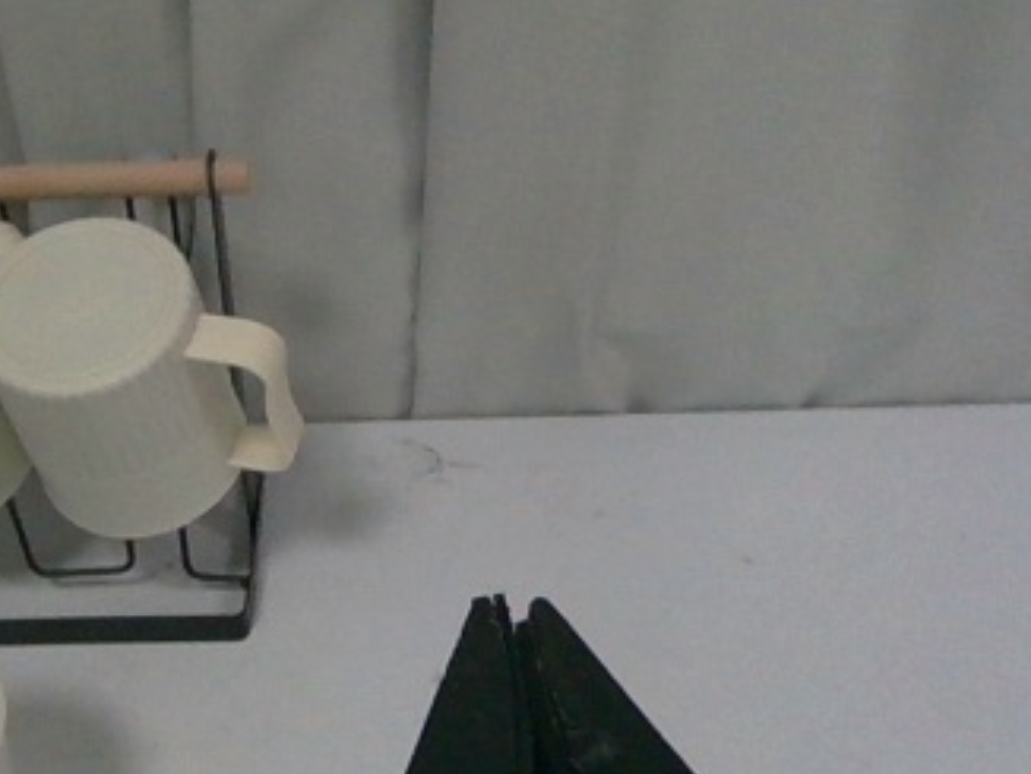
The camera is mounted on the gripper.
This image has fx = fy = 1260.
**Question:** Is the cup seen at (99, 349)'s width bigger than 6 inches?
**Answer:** No

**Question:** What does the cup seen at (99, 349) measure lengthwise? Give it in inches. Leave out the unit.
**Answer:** 4.5

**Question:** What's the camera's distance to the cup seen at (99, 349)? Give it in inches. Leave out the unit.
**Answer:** 15.8

